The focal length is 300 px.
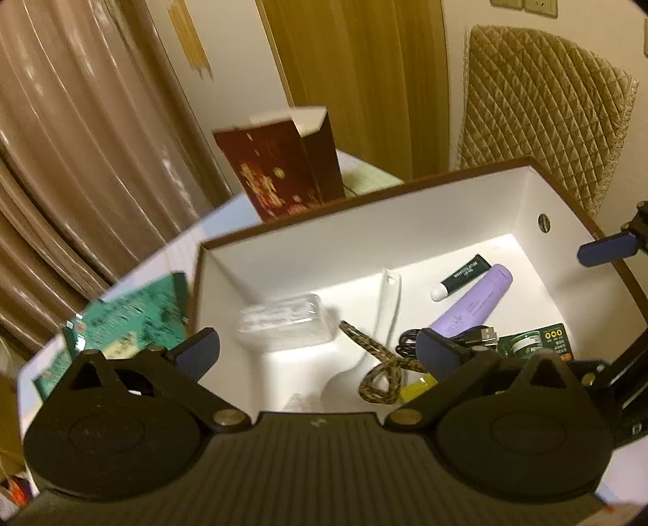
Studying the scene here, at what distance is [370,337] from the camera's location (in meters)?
0.312

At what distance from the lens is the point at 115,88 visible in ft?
2.744

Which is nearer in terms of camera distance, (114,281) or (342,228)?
(342,228)

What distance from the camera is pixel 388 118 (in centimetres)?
67.1

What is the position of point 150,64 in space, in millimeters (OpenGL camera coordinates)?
(-672, 778, -887)

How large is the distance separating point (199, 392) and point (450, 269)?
331 mm

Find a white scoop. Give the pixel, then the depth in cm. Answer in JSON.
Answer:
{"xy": [389, 300], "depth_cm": 33.5}

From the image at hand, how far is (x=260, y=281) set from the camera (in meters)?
0.316

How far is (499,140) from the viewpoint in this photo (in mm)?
652

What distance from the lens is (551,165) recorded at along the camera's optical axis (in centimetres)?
55.7

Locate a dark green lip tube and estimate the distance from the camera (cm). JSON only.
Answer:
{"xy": [462, 277], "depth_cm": 31.7}

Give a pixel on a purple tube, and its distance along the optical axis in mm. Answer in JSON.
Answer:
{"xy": [474, 304], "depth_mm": 282}

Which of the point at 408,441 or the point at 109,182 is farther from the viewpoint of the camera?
the point at 109,182

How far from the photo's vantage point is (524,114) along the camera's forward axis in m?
0.546

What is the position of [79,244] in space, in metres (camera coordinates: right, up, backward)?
(-1.081, 0.065, -1.056)

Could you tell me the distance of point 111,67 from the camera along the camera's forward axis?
2.544 ft

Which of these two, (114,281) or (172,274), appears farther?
(114,281)

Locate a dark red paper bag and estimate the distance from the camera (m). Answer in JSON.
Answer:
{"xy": [284, 162], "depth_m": 0.329}

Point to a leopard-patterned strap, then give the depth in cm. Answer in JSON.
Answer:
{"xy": [365, 342], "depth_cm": 28.5}

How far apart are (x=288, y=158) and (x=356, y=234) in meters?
0.117

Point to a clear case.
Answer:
(284,324)

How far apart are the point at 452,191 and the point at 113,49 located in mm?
1254

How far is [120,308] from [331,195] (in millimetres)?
340
